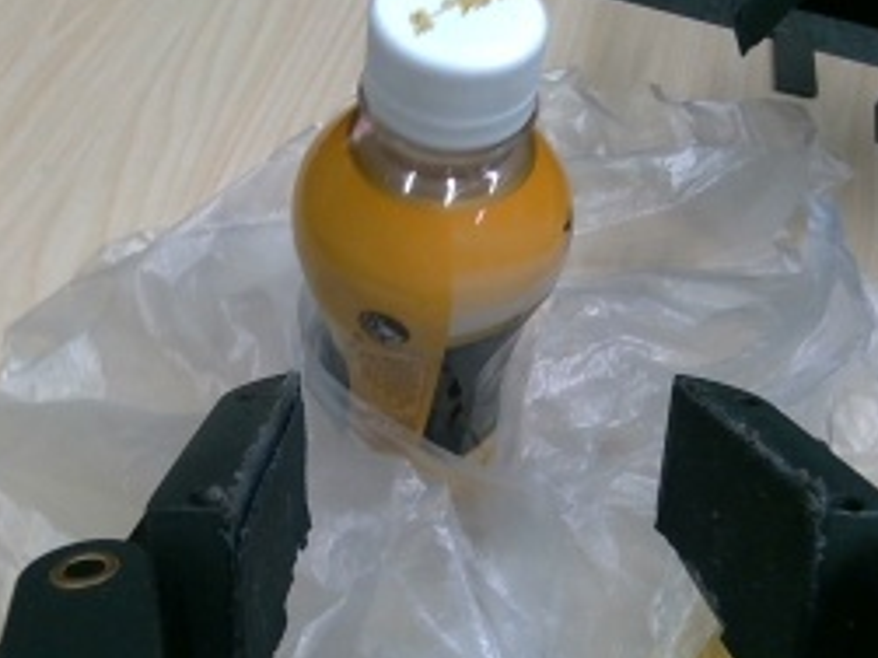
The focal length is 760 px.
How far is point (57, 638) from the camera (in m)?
0.06
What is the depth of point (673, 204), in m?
0.30
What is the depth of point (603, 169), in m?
0.30
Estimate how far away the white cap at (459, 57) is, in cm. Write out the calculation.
Real span ≈ 2.8 cm
Endpoints: (370, 45), (539, 68)
Apparent span = √((539 − 370)² + (68 − 45)²) = 171 px
Distance from the camera = focal length × real span / apparent span = 760 × 2.8 / 171 = 12.4 cm
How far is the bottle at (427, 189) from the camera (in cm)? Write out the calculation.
Real span ≈ 5.4 cm
Endpoints: (315, 144), (564, 246)
Apparent span = √((564 − 315)² + (246 − 144)²) = 269 px
Distance from the camera = focal length × real span / apparent span = 760 × 5.4 / 269 = 15.3 cm
